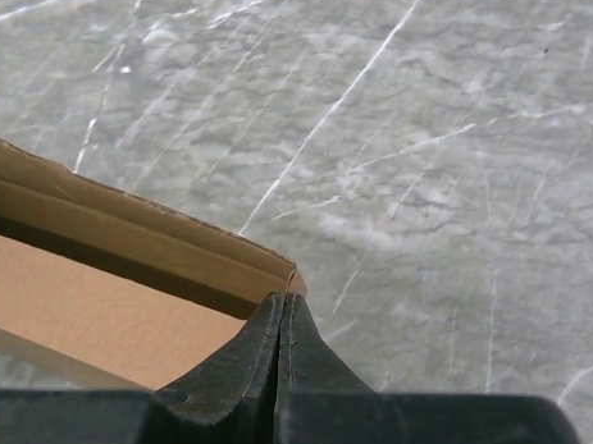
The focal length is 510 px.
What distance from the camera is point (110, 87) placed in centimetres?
35.9

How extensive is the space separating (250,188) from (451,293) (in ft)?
0.473

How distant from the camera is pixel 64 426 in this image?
0.032 m

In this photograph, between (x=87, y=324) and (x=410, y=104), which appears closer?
(x=87, y=324)

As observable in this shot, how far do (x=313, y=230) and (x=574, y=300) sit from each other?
166 mm

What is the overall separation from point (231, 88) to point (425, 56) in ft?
0.454

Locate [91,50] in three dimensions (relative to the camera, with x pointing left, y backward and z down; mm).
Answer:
(148, -369, -124)

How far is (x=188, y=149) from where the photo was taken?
34.3 centimetres

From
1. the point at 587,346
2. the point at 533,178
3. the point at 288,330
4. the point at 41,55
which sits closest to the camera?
the point at 288,330

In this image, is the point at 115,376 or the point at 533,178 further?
the point at 533,178

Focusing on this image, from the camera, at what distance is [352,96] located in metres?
0.350

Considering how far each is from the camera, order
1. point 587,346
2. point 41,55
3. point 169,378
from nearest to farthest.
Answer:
point 169,378 < point 587,346 < point 41,55

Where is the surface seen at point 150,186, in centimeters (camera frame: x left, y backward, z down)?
(9.7, -33.6, -2.4)

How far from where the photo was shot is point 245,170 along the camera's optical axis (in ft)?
1.105

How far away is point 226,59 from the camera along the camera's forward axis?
363mm

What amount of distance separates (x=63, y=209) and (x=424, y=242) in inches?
8.28

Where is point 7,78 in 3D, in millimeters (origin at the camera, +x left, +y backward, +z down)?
(208, -365, -103)

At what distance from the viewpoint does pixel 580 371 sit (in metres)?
0.290

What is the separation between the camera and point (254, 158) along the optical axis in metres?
0.339

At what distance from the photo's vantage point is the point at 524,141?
336 mm

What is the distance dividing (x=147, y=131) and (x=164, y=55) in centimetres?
6.0

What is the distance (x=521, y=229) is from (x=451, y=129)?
0.081 m

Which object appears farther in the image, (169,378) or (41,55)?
(41,55)
